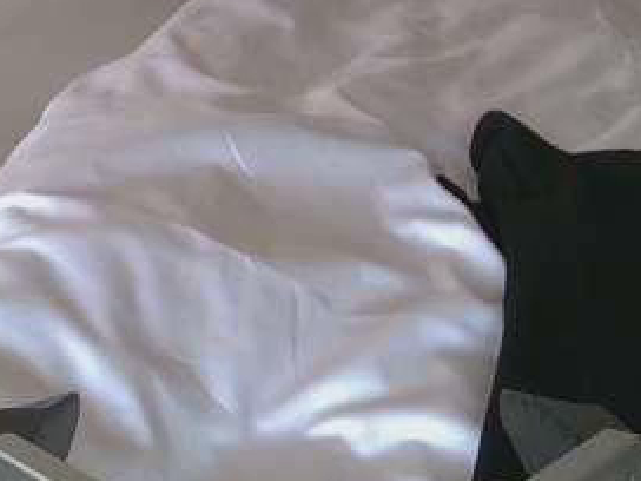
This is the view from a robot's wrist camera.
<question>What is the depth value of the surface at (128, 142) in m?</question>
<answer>Around 0.519 m.</answer>
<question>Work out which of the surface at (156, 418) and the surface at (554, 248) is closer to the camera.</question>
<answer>The surface at (156, 418), it seems.</answer>
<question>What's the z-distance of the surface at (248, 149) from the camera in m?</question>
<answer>0.533 m.</answer>
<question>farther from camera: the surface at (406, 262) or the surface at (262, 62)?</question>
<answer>The surface at (262, 62) is further.</answer>
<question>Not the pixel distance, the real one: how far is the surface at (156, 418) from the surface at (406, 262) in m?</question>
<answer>That's roughly 0.194 m.</answer>
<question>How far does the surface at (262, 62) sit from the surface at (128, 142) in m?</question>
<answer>About 0.289 m apart.</answer>
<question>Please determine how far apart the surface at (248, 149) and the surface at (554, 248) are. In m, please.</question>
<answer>About 0.185 m, straight-line.</answer>
